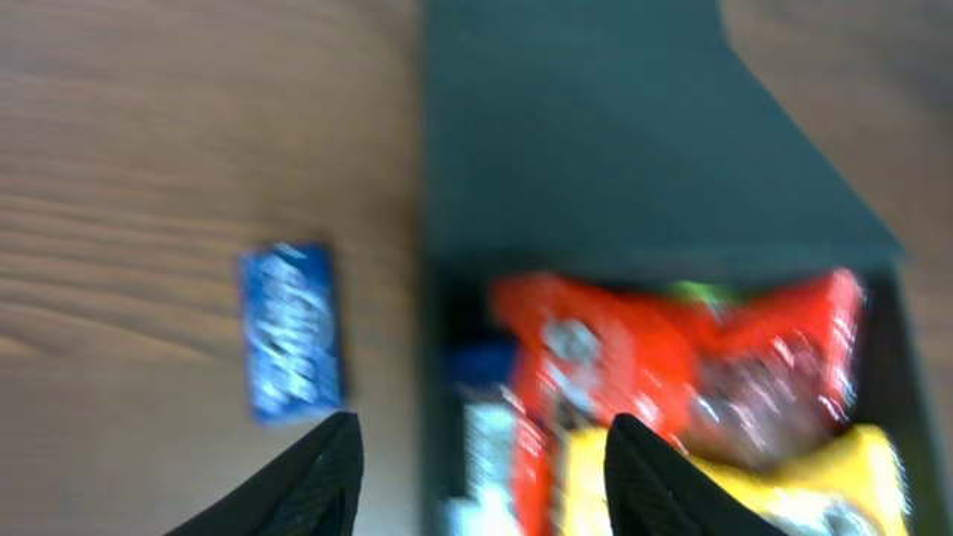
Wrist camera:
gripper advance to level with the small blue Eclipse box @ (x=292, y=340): 4.1 in.
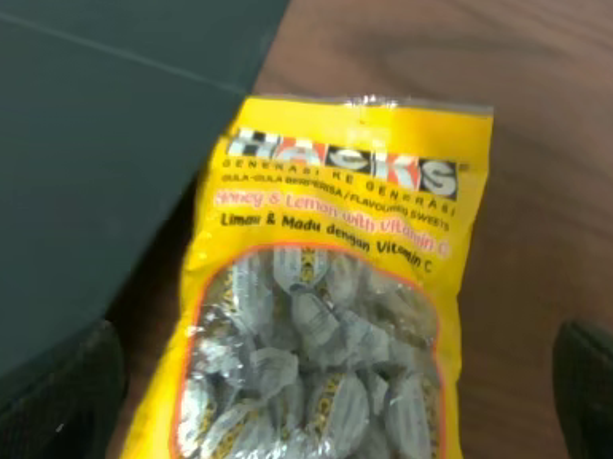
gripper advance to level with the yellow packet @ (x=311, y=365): 1.8 in.
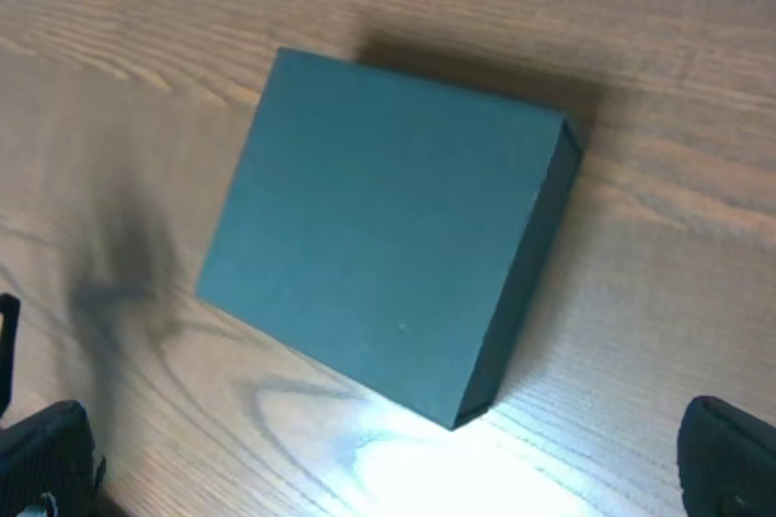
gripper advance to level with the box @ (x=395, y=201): 10.2 in.
